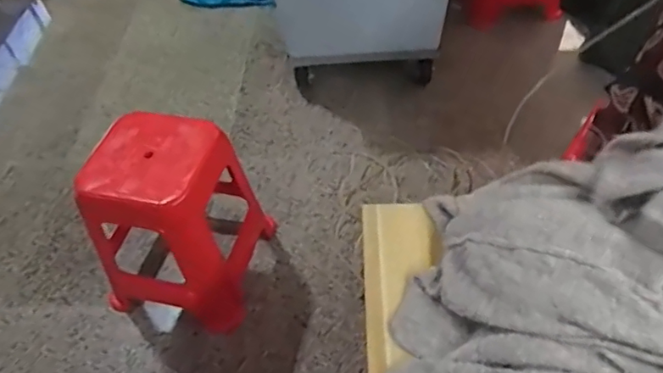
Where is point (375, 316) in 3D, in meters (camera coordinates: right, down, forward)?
(0.064, 0.190, 0.784)

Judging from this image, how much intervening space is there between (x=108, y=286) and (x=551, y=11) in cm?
208.5

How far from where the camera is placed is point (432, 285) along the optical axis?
2.665ft

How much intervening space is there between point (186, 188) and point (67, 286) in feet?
1.981

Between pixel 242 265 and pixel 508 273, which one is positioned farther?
pixel 242 265

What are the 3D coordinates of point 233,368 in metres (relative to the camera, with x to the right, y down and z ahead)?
(-0.267, 0.495, 1.460)

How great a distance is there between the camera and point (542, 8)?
230.4 cm

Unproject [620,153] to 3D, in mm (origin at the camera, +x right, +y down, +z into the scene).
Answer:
(449, -51, 833)

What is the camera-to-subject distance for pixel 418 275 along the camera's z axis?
828mm

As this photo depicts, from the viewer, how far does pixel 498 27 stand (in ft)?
7.479

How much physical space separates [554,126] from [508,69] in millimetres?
325

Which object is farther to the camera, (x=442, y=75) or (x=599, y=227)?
(x=442, y=75)

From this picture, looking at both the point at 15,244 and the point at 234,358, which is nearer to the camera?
the point at 234,358

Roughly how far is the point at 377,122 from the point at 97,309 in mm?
1255

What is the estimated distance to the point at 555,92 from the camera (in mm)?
2159

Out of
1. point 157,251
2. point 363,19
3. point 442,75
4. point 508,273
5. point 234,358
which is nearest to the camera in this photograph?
point 508,273

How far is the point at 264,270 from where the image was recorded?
168.9 centimetres

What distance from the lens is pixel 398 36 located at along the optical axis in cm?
193.3

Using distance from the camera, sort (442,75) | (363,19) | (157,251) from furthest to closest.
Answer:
(442,75), (363,19), (157,251)

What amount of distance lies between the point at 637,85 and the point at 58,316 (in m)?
1.606

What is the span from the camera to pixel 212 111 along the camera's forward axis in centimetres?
215.9

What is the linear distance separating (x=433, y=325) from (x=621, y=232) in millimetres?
291

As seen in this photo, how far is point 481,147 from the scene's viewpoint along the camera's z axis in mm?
2317
